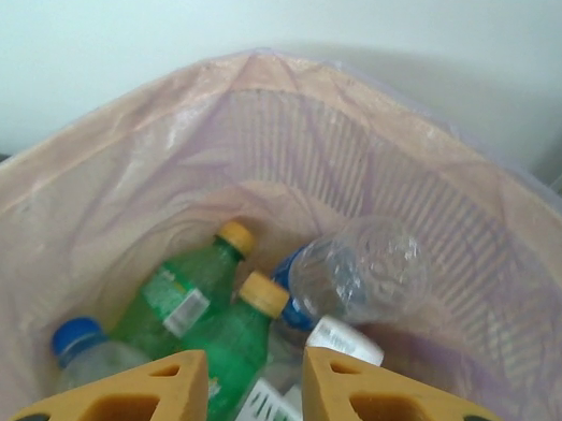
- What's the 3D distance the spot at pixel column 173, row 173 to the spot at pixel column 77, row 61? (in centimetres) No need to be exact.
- Roughly 30 cm in a straight line.
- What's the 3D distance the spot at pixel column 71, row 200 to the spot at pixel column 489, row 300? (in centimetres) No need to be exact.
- Roughly 23 cm in a straight line.
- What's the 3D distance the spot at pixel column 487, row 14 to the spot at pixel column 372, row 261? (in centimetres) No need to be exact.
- Roughly 26 cm in a straight line.
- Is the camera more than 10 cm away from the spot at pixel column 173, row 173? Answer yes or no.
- yes
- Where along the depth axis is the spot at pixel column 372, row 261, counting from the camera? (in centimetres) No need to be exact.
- Close to 24 cm.
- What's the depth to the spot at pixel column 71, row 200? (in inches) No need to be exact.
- It's about 9 in away.
